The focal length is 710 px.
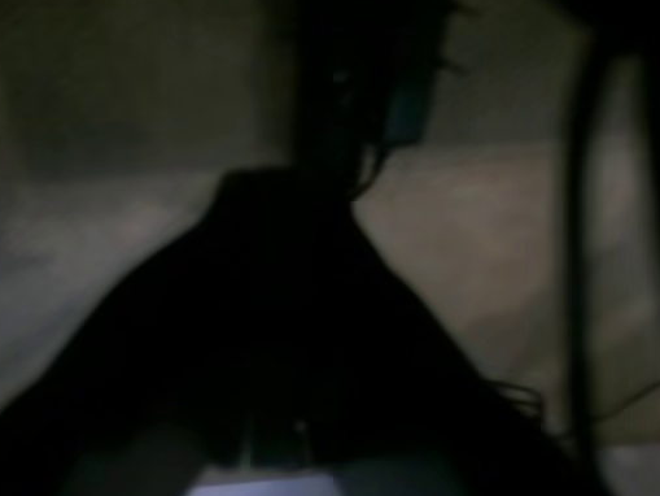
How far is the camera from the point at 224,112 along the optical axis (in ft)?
1.20

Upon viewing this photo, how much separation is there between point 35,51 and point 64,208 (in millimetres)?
96

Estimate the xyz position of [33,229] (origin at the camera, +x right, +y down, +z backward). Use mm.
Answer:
(-176, -11, -403)

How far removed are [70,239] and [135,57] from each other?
126 millimetres

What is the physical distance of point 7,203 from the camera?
0.39 metres

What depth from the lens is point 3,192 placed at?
385 mm

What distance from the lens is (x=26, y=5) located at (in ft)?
1.05

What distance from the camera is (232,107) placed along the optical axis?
365 millimetres

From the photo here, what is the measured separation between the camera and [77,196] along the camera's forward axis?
15.44 inches

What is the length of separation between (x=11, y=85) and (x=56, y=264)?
0.12 m

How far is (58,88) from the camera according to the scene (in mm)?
349

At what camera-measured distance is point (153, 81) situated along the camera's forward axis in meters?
0.35

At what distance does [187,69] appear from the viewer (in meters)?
0.35

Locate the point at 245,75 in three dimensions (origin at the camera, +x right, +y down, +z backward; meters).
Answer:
(-0.043, -0.087, -0.355)

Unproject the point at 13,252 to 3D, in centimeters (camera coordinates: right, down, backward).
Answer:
(-19.3, 0.3, -41.3)

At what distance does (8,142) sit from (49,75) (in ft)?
0.16
